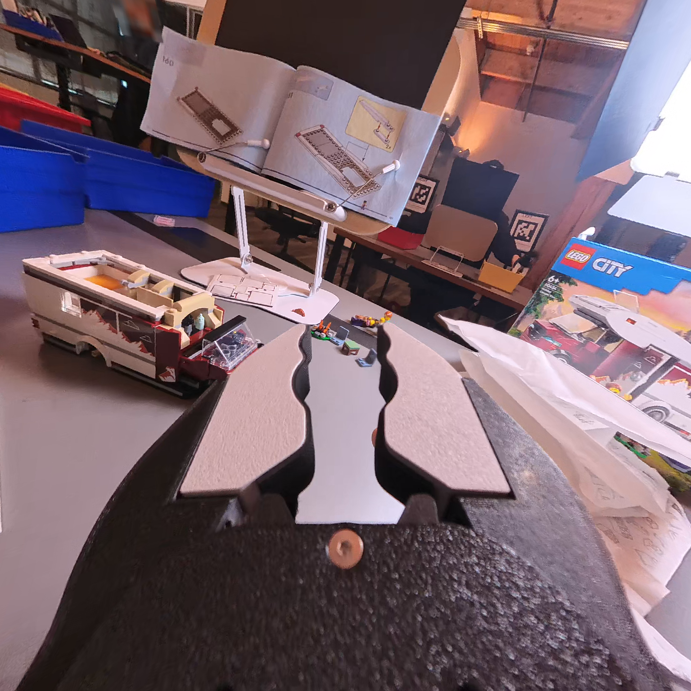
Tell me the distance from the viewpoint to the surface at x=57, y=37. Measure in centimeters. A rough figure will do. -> about 240 centimeters
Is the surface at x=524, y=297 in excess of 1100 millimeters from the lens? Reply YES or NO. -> YES
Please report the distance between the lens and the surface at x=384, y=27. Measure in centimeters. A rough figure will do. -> about 33 centimeters
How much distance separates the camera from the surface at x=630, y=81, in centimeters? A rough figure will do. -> about 31 centimeters
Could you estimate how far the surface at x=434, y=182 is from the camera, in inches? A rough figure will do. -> about 99 inches
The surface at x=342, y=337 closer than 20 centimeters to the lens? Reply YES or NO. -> NO
